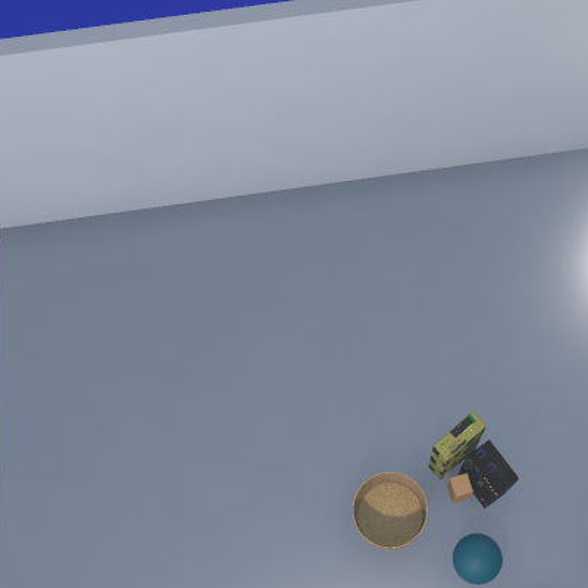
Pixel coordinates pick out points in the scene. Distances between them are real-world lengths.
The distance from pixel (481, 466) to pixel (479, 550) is 0.105 m.
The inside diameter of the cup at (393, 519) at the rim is 0.082 m.
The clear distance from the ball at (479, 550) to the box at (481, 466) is 0.032 m.
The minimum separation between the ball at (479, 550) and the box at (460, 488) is 0.042 m.
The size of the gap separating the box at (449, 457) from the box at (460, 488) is 0.010 m.
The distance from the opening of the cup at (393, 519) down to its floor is 0.057 m.
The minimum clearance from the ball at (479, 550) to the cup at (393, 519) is 0.042 m.
